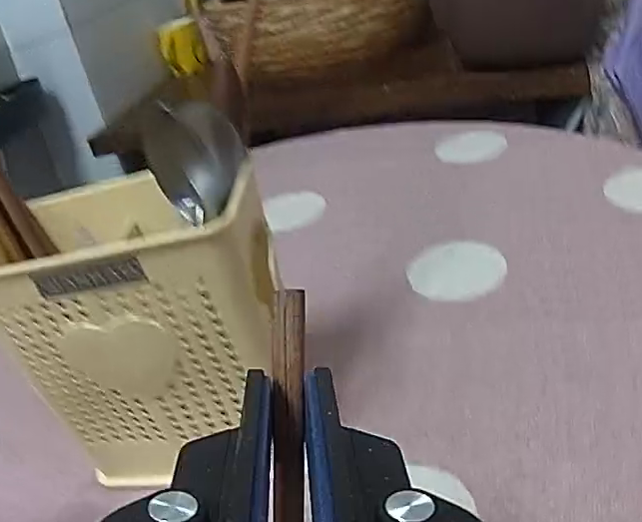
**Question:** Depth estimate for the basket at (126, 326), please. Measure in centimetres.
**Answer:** 25.0 cm.

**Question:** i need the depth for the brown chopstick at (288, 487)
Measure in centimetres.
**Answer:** It's 11.7 cm away.

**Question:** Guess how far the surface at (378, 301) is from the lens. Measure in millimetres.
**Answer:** Close to 418 mm.

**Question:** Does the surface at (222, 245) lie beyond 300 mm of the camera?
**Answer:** no

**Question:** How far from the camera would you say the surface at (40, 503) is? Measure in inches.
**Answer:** It's about 12.7 in away.

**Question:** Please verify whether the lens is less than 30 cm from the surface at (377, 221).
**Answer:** no

